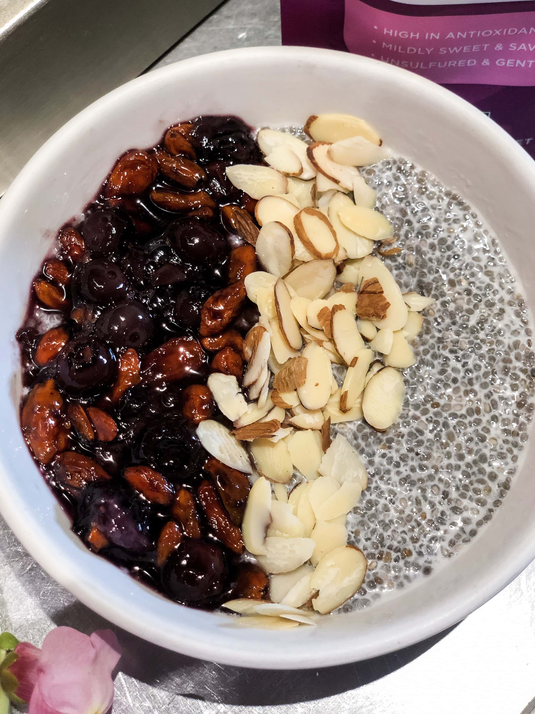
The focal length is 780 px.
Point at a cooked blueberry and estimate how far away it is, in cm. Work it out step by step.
Pixel: (195, 573)
Opposite edges: (172, 598), (218, 546)
Size in pixels = sqrt((218 - 172)**2 + (598 - 546)**2) = 69 px
True size ~ 1.6 cm
Distance from the camera = focal length * true size / size in pixels = 780 * 1.6 / 69 = 18.1 cm
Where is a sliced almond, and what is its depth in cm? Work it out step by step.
Pixel: (339, 128)
Opposite edges: (305, 125), (376, 132)
Size in pixels = sqrt((376 - 305)**2 + (132 - 125)**2) = 71 px
True size ~ 1.9 cm
Distance from the camera = focal length * true size / size in pixels = 780 * 1.9 / 71 = 20.9 cm
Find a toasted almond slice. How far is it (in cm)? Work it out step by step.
Pixel: (257, 516)
Opposite edges: (254, 555), (261, 476)
Size in pixels = sqrt((261 - 254)**2 + (555 - 476)**2) = 79 px
True size ~ 1.8 cm
Distance from the camera = focal length * true size / size in pixels = 780 * 1.8 / 79 = 17.8 cm
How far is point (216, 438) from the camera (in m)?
0.183
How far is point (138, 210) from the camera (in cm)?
20.1
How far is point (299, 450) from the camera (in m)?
0.185
